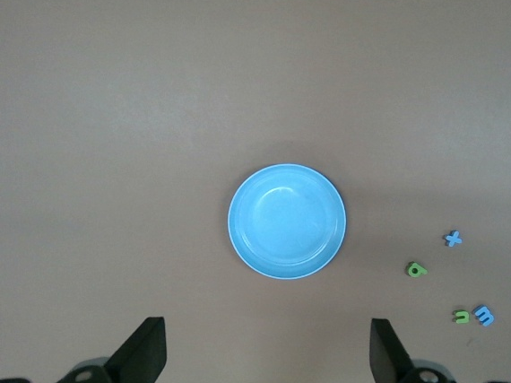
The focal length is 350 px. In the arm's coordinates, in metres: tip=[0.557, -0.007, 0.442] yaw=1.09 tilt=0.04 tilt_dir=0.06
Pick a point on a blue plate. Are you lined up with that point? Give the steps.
Blue plate: at (288, 219)
Where the gripper would land: (278, 211)
Gap right in the picture ≈ 0.016 m
Gap up in the picture ≈ -0.014 m
Picture right, in the arm's axes = (cos(yaw), sin(yaw)) = (cos(1.09), sin(1.09)) = (0.462, 0.887)
Picture up, in the arm's axes = (-sin(yaw), cos(yaw)) = (-0.887, 0.462)
Move = gap right × picture right + gap up × picture up = 0.016 × (0.462, 0.887) + (-0.014) × (-0.887, 0.462) = (0.020, 0.008) m
Goal = tip + move = (0.557, -0.007) + (0.020, 0.008) = (0.577, 0.001) m
Distance to move = √(0.020² + 0.008²) = 0.022 m
Lined up (within 0.02 m)? 0.022 ≥ 0.02, so no
